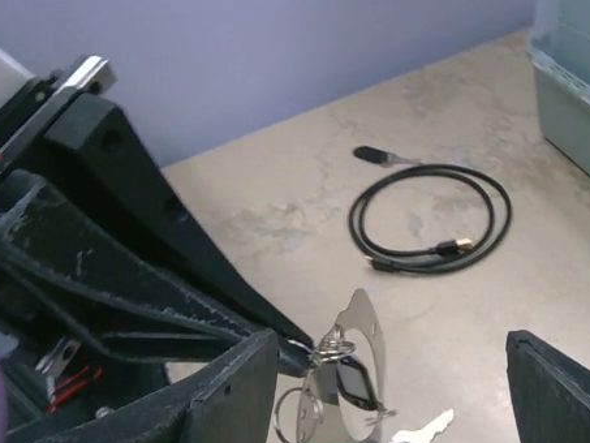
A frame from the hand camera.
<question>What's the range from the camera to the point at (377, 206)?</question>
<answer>about 23.1 inches</answer>
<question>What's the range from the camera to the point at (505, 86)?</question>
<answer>about 27.8 inches</answer>
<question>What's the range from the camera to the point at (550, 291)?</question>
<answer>about 17.6 inches</answer>
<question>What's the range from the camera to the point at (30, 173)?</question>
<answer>about 6.7 inches</answer>
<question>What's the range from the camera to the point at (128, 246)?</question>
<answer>about 8.0 inches</answer>
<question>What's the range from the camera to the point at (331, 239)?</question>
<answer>about 22.3 inches</answer>
